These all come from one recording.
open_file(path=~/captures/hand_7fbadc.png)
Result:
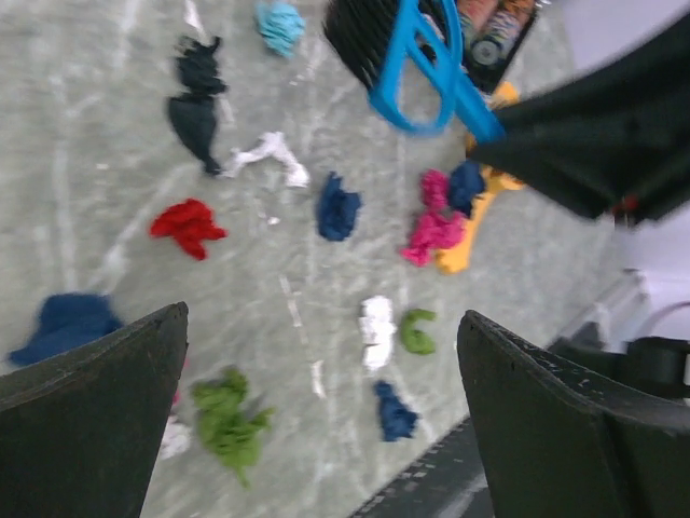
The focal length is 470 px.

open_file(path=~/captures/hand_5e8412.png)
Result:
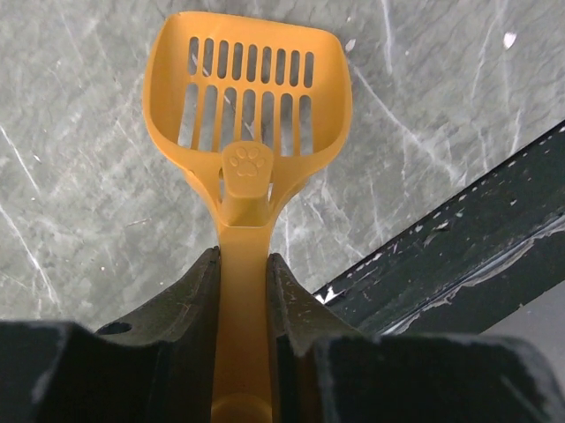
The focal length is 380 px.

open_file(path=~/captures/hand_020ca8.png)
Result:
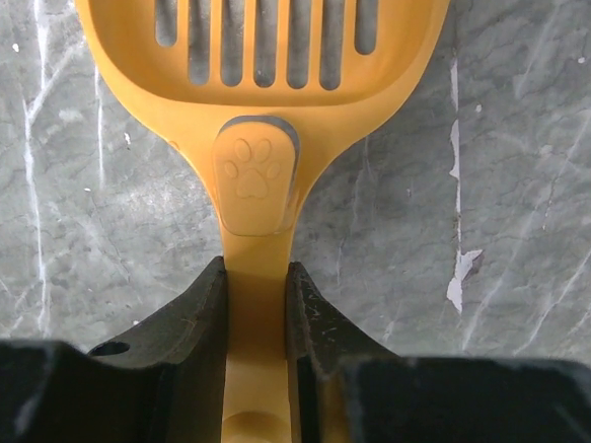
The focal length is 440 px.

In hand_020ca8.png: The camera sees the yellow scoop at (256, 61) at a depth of 0.149 m.
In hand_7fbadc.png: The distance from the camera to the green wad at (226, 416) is 0.326 m.
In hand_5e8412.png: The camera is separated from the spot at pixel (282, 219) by 0.280 m.
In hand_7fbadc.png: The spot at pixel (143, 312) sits 0.306 m from the camera.
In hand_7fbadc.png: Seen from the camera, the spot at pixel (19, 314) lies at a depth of 0.264 m.
